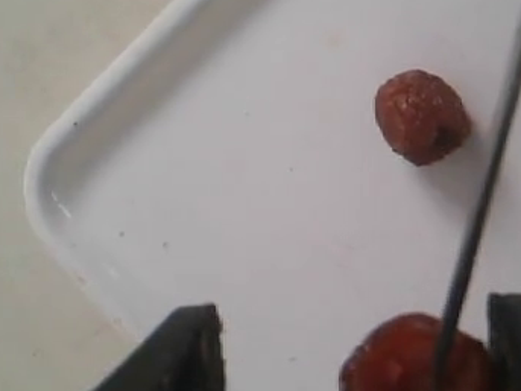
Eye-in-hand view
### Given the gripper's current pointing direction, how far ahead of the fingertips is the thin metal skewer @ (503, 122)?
0.114 metres.

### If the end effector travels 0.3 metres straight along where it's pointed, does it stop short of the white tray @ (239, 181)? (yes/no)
No.

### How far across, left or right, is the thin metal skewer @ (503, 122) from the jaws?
Right by 0.047 metres.

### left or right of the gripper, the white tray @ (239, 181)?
Left.

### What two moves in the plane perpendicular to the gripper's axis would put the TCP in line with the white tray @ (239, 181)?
Left by 0.036 metres, down by 0.022 metres.

